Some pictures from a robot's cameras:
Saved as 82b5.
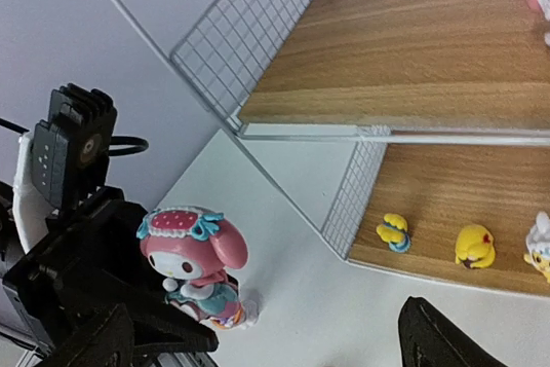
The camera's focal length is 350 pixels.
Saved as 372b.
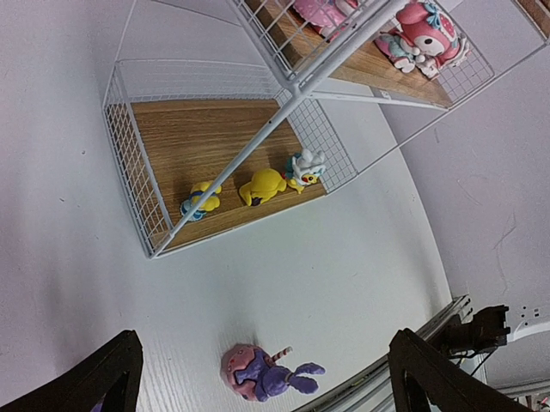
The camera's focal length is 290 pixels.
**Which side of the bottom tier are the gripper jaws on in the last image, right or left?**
Right

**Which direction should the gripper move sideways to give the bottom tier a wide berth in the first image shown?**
Left

